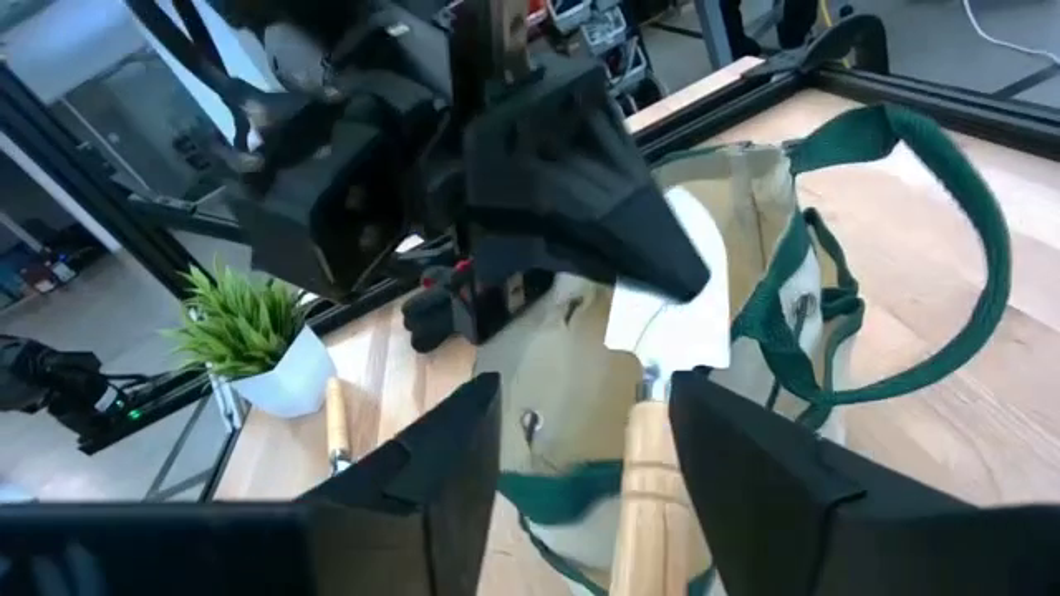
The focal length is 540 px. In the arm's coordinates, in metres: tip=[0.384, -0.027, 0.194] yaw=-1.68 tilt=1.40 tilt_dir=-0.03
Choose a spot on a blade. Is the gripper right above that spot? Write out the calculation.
Blade: at (671, 331)
Where the gripper would land: (637, 480)
Error right in the picture ~ 0.020 m
Error up in the picture ~ 0.039 m
Picture right, in the arm's axes = (cos(yaw), sin(yaw)) = (cos(-1.68), sin(-1.68)) = (-0.109, -0.994)
Picture up, in the arm's axes = (-sin(yaw), cos(yaw)) = (0.994, -0.109)
Move = error right * picture right + error up * picture up = 0.020 * (-0.109, -0.994) + 0.039 * (0.994, -0.109) = (0.037, -0.024) m
New position = tip + move = (0.384, -0.027) + (0.037, -0.024) = (0.421, -0.051) m
Length of the move = sqrt(0.037**2 + (-0.024)**2) = 0.044 m
Lined up (within 0.02 m)? 0.044 >= 0.02, so no
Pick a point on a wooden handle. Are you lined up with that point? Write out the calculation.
Wooden handle: at (656, 522)
Where the gripper would land: (637, 480)
Error right in the picture ~ 0.002 m
Error up in the picture ~ -0.009 m
Picture right, in the arm's axes = (cos(yaw), sin(yaw)) = (cos(-1.68), sin(-1.68)) = (-0.109, -0.994)
Picture up, in the arm's axes = (-sin(yaw), cos(yaw)) = (0.994, -0.109)
Move = error right * picture right + error up * picture up = 0.002 * (-0.109, -0.994) + (-0.009) * (0.994, -0.109) = (-0.009, -0.001) m
New position = tip + move = (0.384, -0.027) + (-0.009, -0.001) = (0.375, -0.028) m
Length of the move = sqrt((-0.009)**2 + (-0.001)**2) = 0.009 m
Lined up (within 0.02 m)? 0.009 < 0.02, so yes
